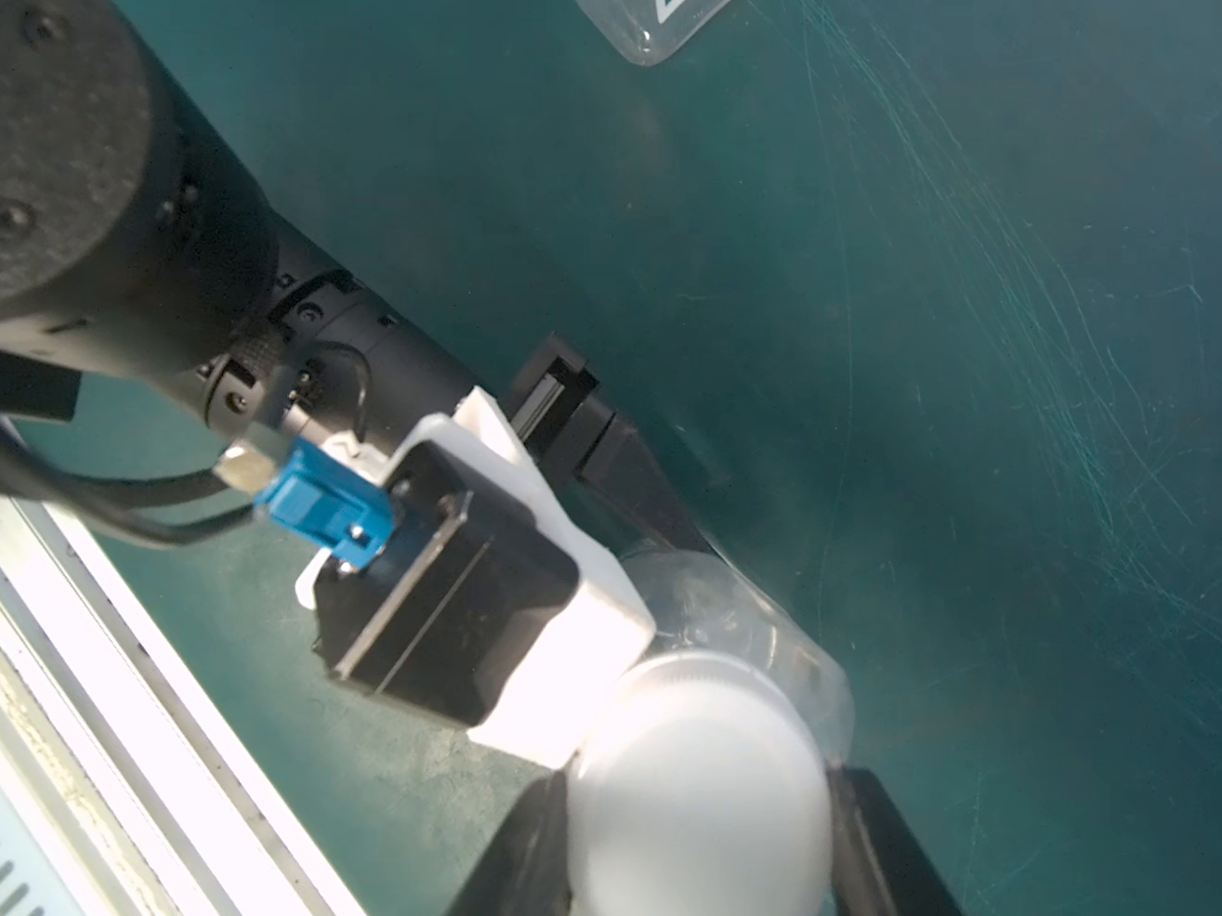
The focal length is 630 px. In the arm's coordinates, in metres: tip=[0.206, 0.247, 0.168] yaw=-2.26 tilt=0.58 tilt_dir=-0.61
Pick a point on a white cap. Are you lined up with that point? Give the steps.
White cap: pixel (697, 823)
Where the gripper would land: (680, 816)
Error right in the image ≈ 0.003 m
Error up in the image ≈ 0.003 m
Image right, in the arm's axes = (cos(yaw), sin(yaw)) = (cos(-2.26), sin(-2.26)) = (-0.636, -0.772)
Image up, in the arm's axes = (-sin(yaw), cos(yaw)) = (0.772, -0.636)
Move = error right * image right + error up * image up = 0.003 * (-0.636, -0.772) + 0.003 * (0.772, -0.636) = (0.000, -0.004) m
Goal = tip + move = (0.206, 0.247) + (0.000, -0.004) = (0.206, 0.243) m
Length of the move = sqrt(0.000^2 + (-0.004)^2) = 0.004 m
Lined up (within 0.02 m)? 0.004 < 0.02, so yes
